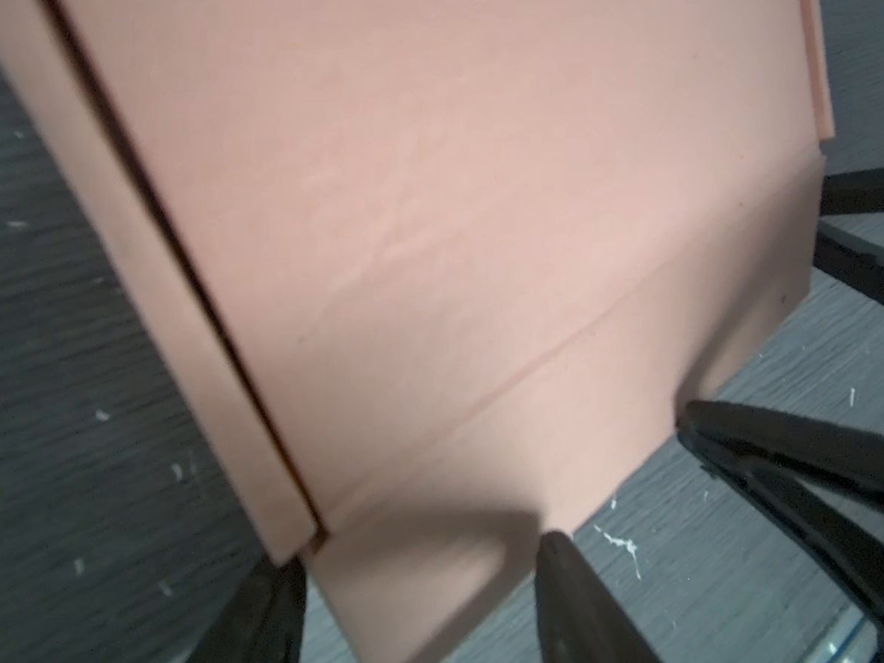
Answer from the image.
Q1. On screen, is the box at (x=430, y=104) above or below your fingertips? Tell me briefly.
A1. In the 2D image, the box at (x=430, y=104) is above the fingertips.

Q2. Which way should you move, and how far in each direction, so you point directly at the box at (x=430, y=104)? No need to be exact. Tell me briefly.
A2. The move is 3 mm to the right and 77 mm up.

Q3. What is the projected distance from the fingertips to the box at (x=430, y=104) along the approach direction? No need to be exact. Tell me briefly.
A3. The box at (x=430, y=104): 7 mm.

